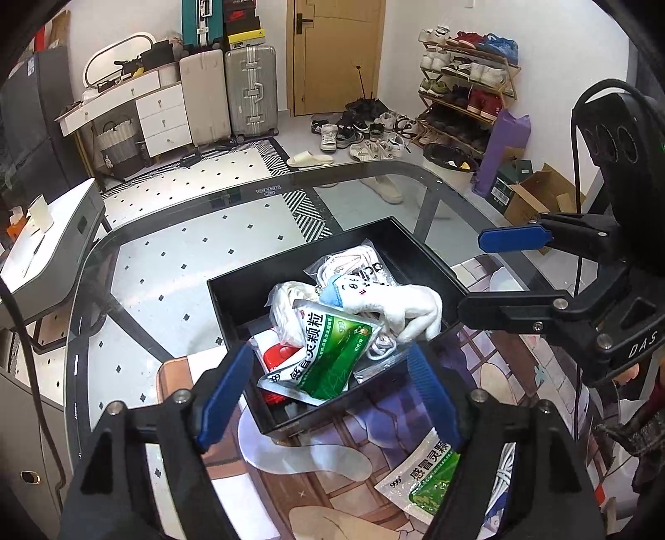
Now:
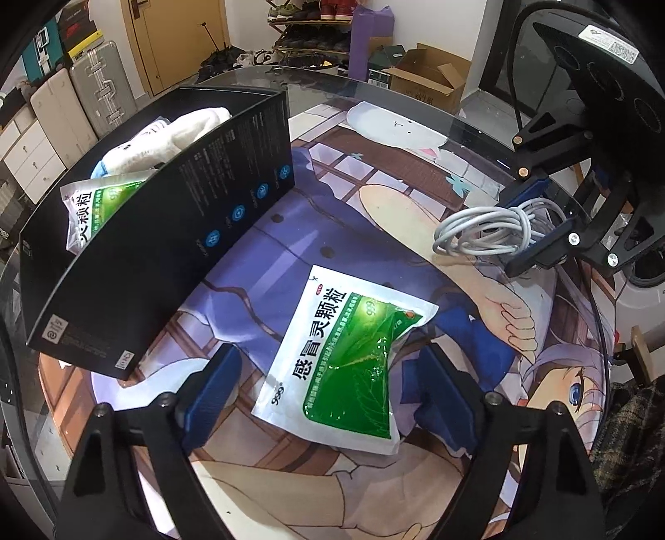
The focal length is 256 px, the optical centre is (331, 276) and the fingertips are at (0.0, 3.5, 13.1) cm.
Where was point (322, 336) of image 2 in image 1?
[434, 461]
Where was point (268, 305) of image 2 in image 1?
[407, 431]
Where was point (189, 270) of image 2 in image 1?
[361, 393]
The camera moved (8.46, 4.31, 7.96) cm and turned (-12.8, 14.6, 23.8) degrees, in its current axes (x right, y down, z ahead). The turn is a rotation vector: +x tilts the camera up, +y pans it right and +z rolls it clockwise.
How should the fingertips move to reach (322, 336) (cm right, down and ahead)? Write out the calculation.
In image 1: (434, 461)
Lens distortion: too large to triangulate
Depth by eye ≈ 11.3 cm
Right of the camera = (x - centre x) * depth / focal length = (322 - 331) * 11.3 / 256 = -0.4 cm
Down from the camera = (y - centre y) * depth / focal length = (336 - 276) * 11.3 / 256 = 2.6 cm
Offset = (right, down, depth) - fingertips = (-0.4, 2.6, 11.3) - (0.0, 3.5, 13.1) = (-0.4, -0.9, -1.8) cm
Between the fingers? maybe
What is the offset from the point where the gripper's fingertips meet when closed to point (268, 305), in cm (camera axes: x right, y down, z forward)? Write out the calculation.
In image 1: (407, 431)
Lens distortion: too large to triangulate
Depth by eye ≈ 13.1 cm
Right of the camera = (x - centre x) * depth / focal length = (268 - 331) * 13.1 / 256 = -3.2 cm
Down from the camera = (y - centre y) * depth / focal length = (305 - 276) * 13.1 / 256 = 1.5 cm
Offset = (right, down, depth) - fingertips = (-3.2, 1.5, 13.1) - (0.0, 3.5, 13.1) = (-3.2, -2.0, 0.0) cm
Between the fingers? maybe
